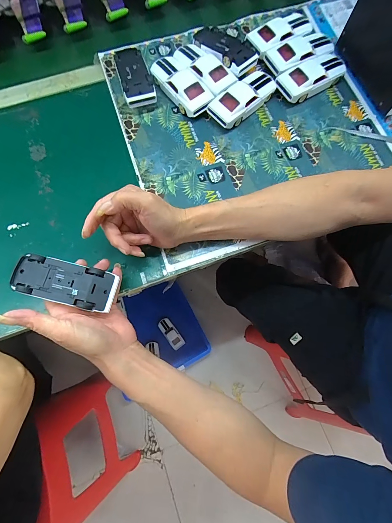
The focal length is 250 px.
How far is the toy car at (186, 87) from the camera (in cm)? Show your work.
Edges: (157, 59), (203, 112)
True size ≈ 12.3 cm
Apparent size = √((203 - 157)² + (112 - 59)²) = 70 px
Distance from the camera = focal length × true size / apparent size = 250 × 12.3 / 70 = 43.9 cm
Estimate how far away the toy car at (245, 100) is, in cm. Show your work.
Edges: (215, 121), (270, 75)
True size ≈ 12.2 cm
Apparent size = √((270 - 215)² + (121 - 75)²) = 72 px
Distance from the camera = focal length × true size / apparent size = 250 × 12.2 / 72 = 42.4 cm
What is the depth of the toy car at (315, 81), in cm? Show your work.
Edges: (280, 93), (342, 60)
True size ≈ 12.3 cm
Apparent size = √((342 - 280)² + (93 - 60)²) = 70 px
Distance from the camera = focal length × true size / apparent size = 250 × 12.3 / 70 = 43.9 cm
